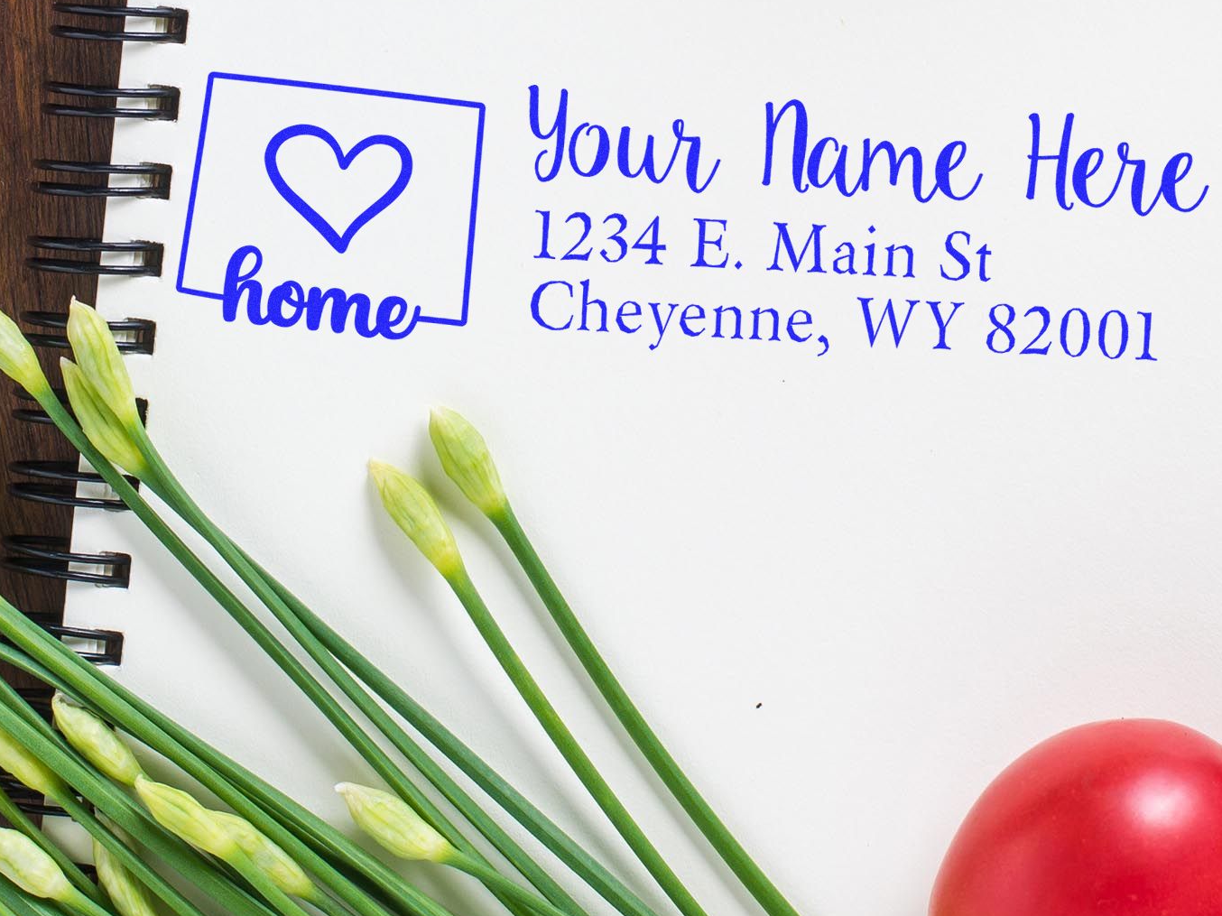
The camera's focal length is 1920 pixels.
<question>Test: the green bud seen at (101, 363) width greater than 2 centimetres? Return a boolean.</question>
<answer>false</answer>
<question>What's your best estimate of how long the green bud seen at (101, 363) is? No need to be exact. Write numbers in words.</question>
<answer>two centimetres</answer>
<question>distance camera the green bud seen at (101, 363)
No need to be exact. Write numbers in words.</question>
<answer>thirty-one centimetres</answer>
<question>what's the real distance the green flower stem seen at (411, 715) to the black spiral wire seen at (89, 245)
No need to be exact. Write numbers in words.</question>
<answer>ten centimetres</answer>
